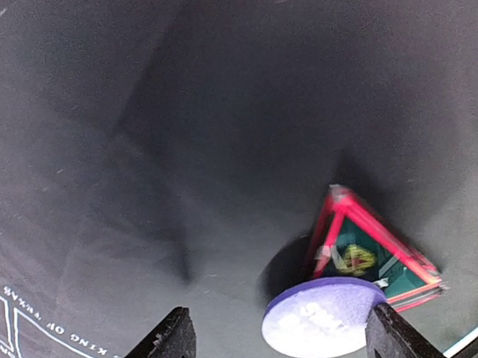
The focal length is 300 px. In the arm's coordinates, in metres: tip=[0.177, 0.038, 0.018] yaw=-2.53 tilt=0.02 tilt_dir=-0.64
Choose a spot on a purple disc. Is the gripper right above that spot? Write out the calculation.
Purple disc: at (316, 319)
Spot straight below the gripper: (280, 321)
Error right in the image ~ 0.011 m
Error up in the image ~ 0.004 m
Image right, in the arm's axes = (cos(yaw), sin(yaw)) = (cos(-2.53), sin(-2.53)) = (-0.819, -0.574)
Image up, in the arm's axes = (-sin(yaw), cos(yaw)) = (0.574, -0.819)
Move = error right * image right + error up * image up = 0.011 * (-0.819, -0.574) + 0.004 * (0.574, -0.819) = (-0.007, -0.010) m
Target = tip + move = (0.177, 0.038) + (-0.007, -0.010) = (0.170, 0.028) m
Distance to move = sqrt((-0.007)**2 + (-0.010)**2) = 0.012 m
Lined up (within 0.02 m)? 0.012 < 0.02, so yes
